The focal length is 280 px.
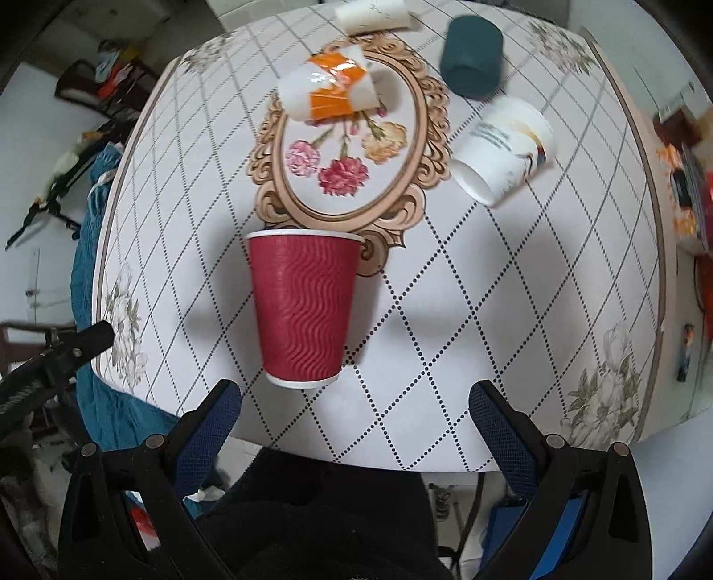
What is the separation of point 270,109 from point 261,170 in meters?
0.09

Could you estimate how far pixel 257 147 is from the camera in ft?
0.88

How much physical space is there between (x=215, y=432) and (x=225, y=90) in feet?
1.45

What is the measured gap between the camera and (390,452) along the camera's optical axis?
235mm

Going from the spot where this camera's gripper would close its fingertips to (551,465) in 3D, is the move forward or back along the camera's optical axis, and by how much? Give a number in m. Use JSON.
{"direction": "back", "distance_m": 0.079}

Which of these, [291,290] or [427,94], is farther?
[427,94]

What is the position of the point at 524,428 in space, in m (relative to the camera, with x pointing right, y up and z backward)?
(0.054, -0.041, -0.069)

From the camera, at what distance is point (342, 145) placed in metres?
0.25

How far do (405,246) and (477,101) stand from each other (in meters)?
0.20

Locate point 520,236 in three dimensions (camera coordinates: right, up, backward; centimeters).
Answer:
(15.5, 6.2, -21.8)

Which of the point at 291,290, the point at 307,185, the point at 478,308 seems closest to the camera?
the point at 291,290

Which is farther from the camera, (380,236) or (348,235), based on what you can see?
(380,236)

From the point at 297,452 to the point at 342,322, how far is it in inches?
6.31

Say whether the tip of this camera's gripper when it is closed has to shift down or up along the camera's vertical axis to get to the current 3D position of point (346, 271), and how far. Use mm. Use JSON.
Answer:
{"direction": "up", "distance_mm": 58}

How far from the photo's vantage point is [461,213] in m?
0.23

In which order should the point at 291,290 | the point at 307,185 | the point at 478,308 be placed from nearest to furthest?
the point at 291,290 < the point at 478,308 < the point at 307,185

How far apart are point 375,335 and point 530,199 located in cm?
20.4

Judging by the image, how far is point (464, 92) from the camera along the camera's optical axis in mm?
216

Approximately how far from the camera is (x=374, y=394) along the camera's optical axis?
0.788ft

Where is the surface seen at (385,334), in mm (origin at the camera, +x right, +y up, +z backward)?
(27, -29, -240)

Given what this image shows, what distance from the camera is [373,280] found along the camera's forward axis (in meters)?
0.24

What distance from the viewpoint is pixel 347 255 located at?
0.18 m

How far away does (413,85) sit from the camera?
23.8cm

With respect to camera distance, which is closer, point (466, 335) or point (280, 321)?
point (280, 321)

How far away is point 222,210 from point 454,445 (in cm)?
34.8

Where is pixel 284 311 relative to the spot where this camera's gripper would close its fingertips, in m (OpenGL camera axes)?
(-0.048, 0.030, -0.050)

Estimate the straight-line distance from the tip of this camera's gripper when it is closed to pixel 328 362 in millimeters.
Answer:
70
